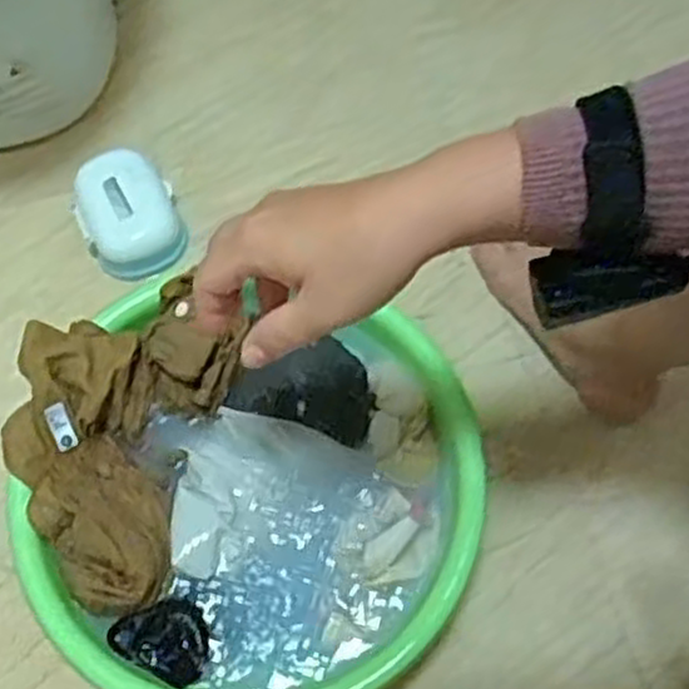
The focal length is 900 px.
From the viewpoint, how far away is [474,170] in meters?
0.397

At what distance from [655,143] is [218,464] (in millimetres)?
455

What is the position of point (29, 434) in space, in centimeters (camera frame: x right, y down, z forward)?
(-25.4, 7.2, 71.3)

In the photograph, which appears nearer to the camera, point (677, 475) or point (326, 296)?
point (326, 296)

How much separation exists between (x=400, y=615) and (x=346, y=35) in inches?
26.27

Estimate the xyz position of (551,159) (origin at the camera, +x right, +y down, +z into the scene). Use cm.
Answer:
(8.7, -7.8, 38.6)

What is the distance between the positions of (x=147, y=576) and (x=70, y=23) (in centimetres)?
57.7

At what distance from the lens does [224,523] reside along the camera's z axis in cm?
70.9

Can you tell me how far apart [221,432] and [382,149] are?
1.344ft

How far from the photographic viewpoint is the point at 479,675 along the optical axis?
788 millimetres

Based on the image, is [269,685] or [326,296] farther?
[269,685]

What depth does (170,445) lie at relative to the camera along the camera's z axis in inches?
29.30

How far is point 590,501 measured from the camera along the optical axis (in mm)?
825

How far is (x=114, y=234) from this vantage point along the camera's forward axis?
2.864ft

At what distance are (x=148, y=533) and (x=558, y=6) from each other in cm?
77.9

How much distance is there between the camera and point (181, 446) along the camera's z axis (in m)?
0.742

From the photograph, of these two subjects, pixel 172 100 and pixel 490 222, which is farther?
pixel 172 100

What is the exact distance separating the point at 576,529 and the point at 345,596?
9.64 inches

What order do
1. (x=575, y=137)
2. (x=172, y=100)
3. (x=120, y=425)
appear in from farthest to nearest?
(x=172, y=100) → (x=120, y=425) → (x=575, y=137)

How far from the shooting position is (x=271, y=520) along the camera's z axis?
0.713 m

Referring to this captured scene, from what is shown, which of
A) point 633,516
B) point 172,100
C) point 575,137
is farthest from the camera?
point 172,100

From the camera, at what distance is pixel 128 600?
2.220ft

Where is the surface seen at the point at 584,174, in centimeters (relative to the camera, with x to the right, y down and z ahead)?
(10.0, -7.0, 38.2)
